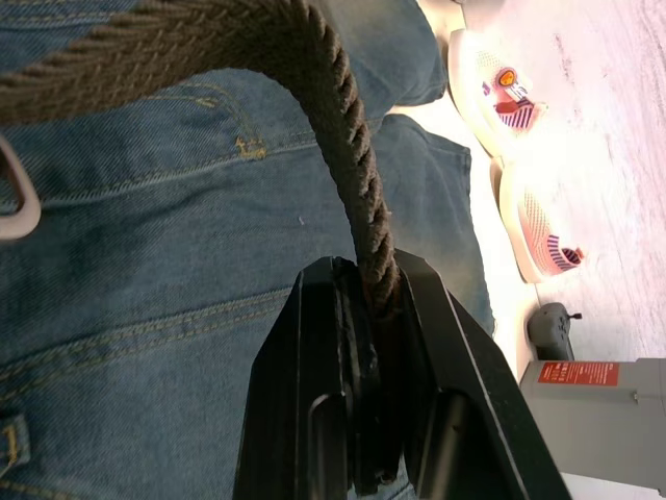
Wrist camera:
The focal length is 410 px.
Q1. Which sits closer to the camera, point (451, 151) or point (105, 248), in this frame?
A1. point (105, 248)

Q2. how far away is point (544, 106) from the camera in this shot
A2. ~21.0 in

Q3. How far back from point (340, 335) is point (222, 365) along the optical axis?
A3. ~5.1 in

